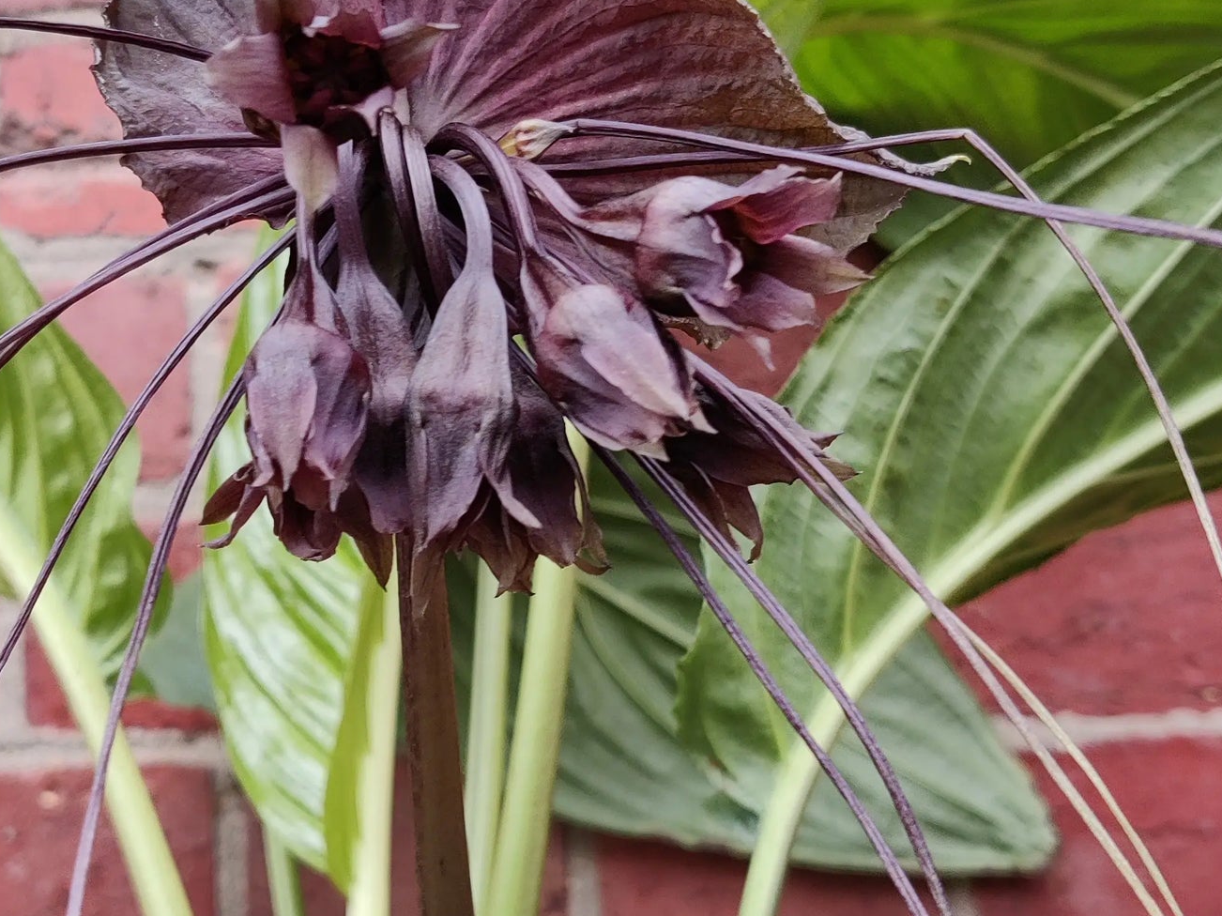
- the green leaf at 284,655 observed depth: 65.6 cm
